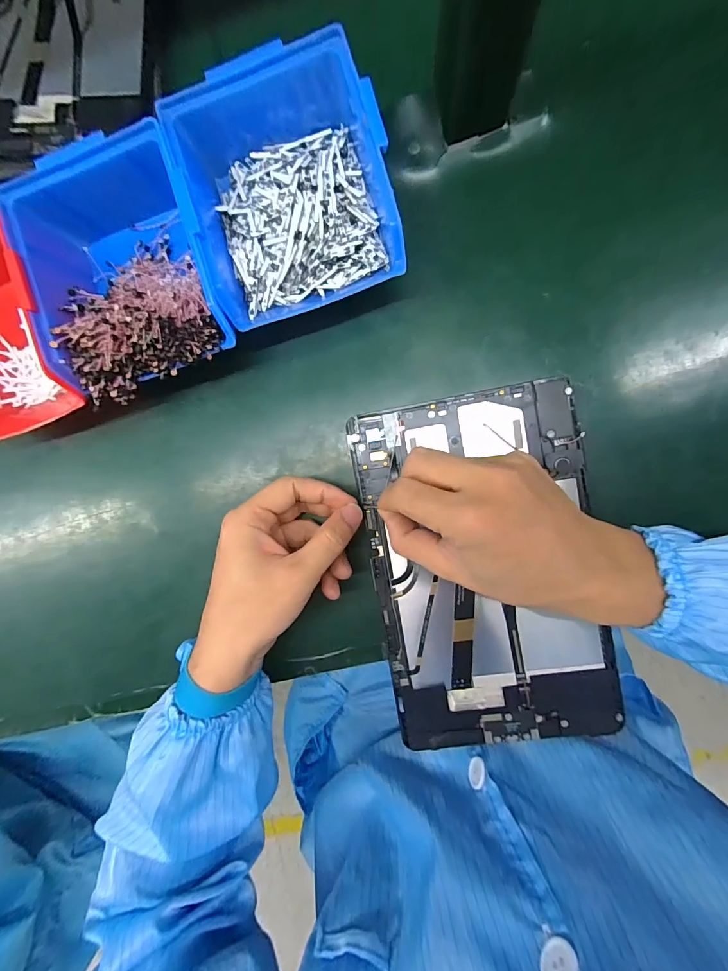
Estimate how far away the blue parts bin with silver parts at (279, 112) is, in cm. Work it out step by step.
Opposite edges: (248, 54), (326, 306)
Real size ≈ 17.7 cm
Size in pixels = √((326 - 248)² + (306 - 54)²) = 264 px
Focal length ≈ 390 px
Distance from the camera = focal length × real size / size in pixels = 390 × 17.7 / 264 = 26.1 cm
